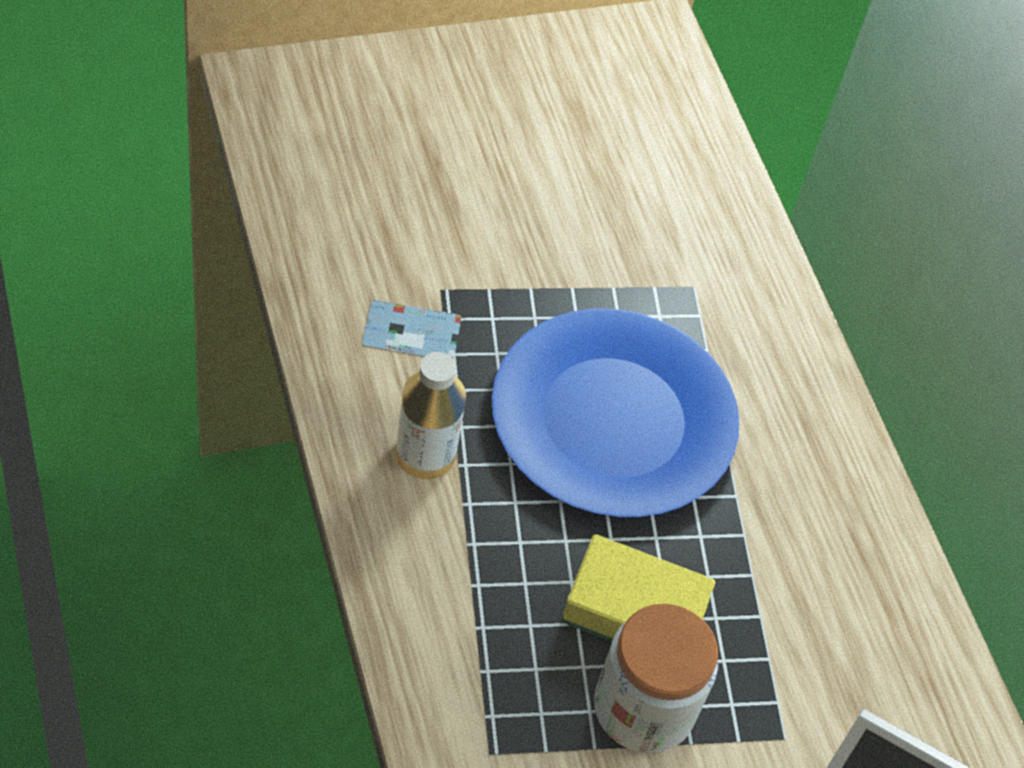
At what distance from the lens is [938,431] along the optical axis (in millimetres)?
2194

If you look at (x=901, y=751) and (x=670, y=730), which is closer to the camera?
(x=901, y=751)

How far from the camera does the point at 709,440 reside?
1703 mm

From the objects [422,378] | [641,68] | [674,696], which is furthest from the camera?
[641,68]

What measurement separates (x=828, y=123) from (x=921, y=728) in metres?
0.98

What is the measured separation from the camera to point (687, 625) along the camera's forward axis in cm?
147.8

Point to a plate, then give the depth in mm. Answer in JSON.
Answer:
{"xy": [615, 412], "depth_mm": 1718}

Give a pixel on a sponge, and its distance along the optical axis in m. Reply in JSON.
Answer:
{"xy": [628, 587], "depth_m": 1.574}

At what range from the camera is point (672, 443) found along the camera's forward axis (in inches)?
67.15

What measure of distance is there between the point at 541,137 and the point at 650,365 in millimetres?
299

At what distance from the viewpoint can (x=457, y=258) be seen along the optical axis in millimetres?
1805

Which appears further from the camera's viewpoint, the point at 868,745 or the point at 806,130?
the point at 806,130

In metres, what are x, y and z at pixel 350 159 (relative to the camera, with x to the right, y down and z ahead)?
(-0.161, -0.224, 1.861)

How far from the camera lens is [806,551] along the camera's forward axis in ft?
5.45

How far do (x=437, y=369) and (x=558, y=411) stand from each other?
7.37 inches

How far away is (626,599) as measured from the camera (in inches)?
61.72

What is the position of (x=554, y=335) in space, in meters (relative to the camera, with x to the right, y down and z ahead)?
(0.040, -0.045, 1.748)

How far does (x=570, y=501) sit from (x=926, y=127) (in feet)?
2.41

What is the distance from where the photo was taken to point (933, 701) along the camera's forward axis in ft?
5.22
